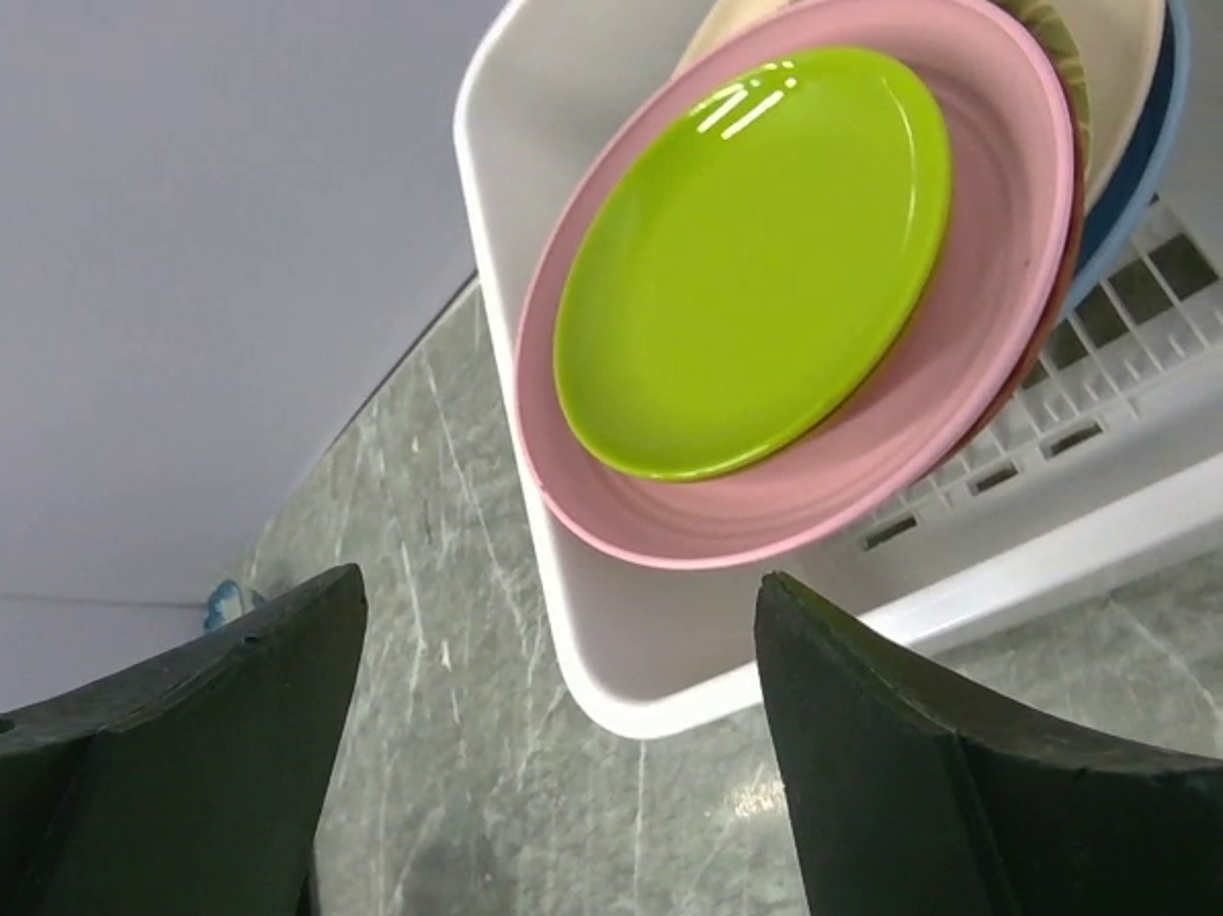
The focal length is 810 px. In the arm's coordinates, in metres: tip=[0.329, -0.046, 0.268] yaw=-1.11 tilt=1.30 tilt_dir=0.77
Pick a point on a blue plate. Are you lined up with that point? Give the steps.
Blue plate: pixel (1111, 224)
Spot straight below the gripper: (1066, 658)
Offset right in the picture ≈ 0.066 m
Offset up in the picture ≈ 0.112 m
Picture right, in the arm's axes = (cos(yaw), sin(yaw)) = (cos(-1.11), sin(-1.11)) = (0.445, -0.896)
Picture up, in the arm's axes = (-sin(yaw), cos(yaw)) = (0.896, 0.445)
Move = offset right × picture right + offset up × picture up = 0.066 × (0.445, -0.896) + 0.112 × (0.896, 0.445) = (0.130, -0.009) m
New position = tip + move = (0.329, -0.046) + (0.130, -0.009) = (0.459, -0.055) m
Length of the move = √(0.130² + (-0.009)²) = 0.130 m
Lined up (within 0.02 m)? 0.130 ≥ 0.02, so no
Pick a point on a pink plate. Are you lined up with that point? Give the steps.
Pink plate: pixel (998, 91)
Spot straight below the gripper: (1066, 658)
Offset right in the picture ≈ 0.057 m, ignoring height (the point only appears left of the landing spot because of the viewpoint)
Offset up in the picture ≈ 0.138 m
Picture right, in the arm's axes = (cos(yaw), sin(yaw)) = (cos(-1.11), sin(-1.11)) = (0.445, -0.896)
Picture up, in the arm's axes = (-sin(yaw), cos(yaw)) = (0.896, 0.445)
Move = offset right × picture right + offset up × picture up = 0.057 × (0.445, -0.896) + 0.138 × (0.896, 0.445) = (0.149, 0.010) m
New position = tip + move = (0.329, -0.046) + (0.149, 0.010) = (0.478, -0.036) m
Length of the move = √(0.149² + 0.010²) = 0.149 m
Lined up (within 0.02 m)? 0.149 ≥ 0.02, so no
